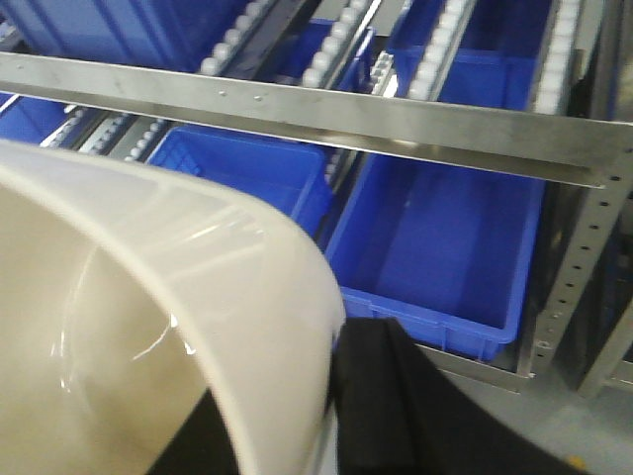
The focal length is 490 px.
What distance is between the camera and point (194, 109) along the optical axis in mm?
705

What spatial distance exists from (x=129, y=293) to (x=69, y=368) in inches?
1.47

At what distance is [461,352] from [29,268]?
86.6 centimetres

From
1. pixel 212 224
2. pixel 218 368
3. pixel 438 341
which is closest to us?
pixel 218 368

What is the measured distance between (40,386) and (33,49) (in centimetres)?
77.1

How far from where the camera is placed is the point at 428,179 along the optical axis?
3.791ft

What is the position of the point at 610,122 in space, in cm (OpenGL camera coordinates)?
(29.4, 9.7, -48.8)

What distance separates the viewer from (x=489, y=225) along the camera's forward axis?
1049 mm

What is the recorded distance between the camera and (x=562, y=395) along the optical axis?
38.42 inches

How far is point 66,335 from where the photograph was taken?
0.605 ft

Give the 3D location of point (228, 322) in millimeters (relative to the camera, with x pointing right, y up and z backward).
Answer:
(-14, -17, -81)

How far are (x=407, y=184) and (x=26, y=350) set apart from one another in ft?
3.421

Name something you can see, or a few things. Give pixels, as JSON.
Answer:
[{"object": "cream-white plastic bin", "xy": [149, 296]}]

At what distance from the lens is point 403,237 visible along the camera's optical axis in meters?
1.075

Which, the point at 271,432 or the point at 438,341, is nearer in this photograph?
the point at 271,432

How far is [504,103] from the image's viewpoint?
1163 millimetres

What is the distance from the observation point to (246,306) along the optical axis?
88mm

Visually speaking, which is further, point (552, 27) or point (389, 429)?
point (552, 27)
